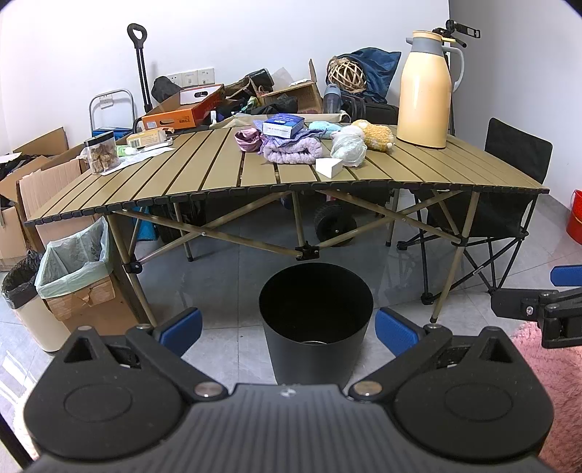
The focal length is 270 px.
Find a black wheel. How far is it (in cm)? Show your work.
Pixel: (332, 221)
Opposite edges: (314, 226), (348, 212)
Apparent size = sqrt((348 - 314)^2 + (226 - 212)^2) = 37 px
Real size ≈ 14.5 cm
Distance = focal length * real size / apparent size = 270 * 14.5 / 37 = 105.8 cm
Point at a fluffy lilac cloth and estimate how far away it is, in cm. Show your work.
Pixel: (304, 151)
Opposite edges: (261, 150), (322, 150)
Apparent size = 322 - 261 = 61 px
Real size ≈ 10.7 cm
Distance = focal length * real size / apparent size = 270 * 10.7 / 61 = 47.4 cm
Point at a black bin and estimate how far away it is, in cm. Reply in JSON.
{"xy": [316, 307], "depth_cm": 65.6}
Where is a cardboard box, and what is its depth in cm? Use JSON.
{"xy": [168, 114], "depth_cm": 82.3}
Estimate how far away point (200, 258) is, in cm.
108.6
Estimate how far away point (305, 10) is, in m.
1.030
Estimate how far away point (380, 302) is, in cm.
85.3
